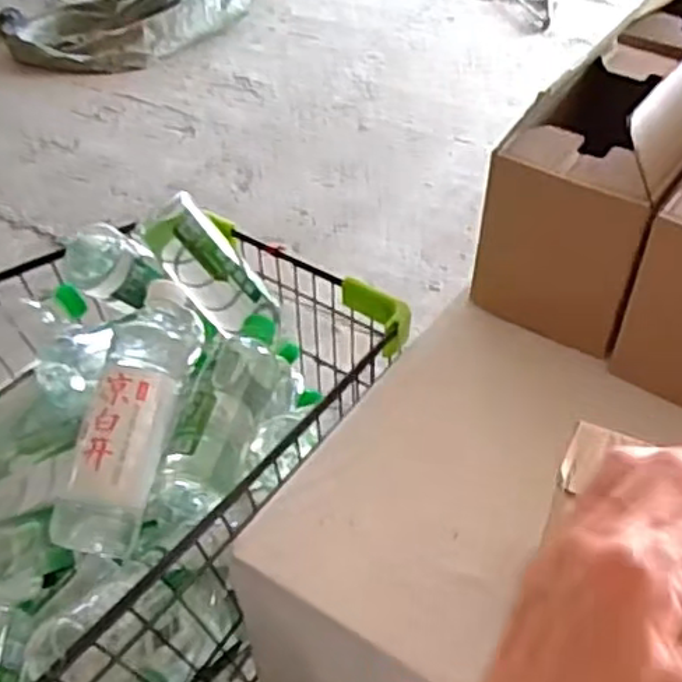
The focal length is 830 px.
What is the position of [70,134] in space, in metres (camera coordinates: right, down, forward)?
(-0.793, -0.605, 2.502)

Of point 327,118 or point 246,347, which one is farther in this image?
point 327,118

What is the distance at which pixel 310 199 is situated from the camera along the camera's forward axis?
7.242ft

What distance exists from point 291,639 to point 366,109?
218.8cm

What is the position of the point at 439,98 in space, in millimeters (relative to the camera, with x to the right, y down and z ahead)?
(313, -766, 2644)

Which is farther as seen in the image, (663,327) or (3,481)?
(3,481)

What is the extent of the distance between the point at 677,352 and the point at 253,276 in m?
0.404

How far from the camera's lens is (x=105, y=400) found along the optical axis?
2.076ft

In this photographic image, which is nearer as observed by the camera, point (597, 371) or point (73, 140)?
point (597, 371)

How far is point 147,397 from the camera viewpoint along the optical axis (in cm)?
65.0

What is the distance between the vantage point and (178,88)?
273.9 cm

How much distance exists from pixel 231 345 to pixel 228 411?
0.259 feet

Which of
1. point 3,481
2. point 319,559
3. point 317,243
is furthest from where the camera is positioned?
point 317,243

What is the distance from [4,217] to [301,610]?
6.475 feet

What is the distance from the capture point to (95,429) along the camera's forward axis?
0.629m

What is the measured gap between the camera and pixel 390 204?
218.2cm

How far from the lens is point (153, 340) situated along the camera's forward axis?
68.5cm

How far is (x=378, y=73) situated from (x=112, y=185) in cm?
96.3

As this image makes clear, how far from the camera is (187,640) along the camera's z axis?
2.212ft

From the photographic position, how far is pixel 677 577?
0.261m

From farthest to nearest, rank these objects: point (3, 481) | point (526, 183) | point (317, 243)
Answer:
point (317, 243), point (3, 481), point (526, 183)

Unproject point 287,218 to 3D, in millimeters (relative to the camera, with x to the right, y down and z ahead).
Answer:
(-135, -310, 2126)

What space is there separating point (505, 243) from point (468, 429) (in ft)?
0.529
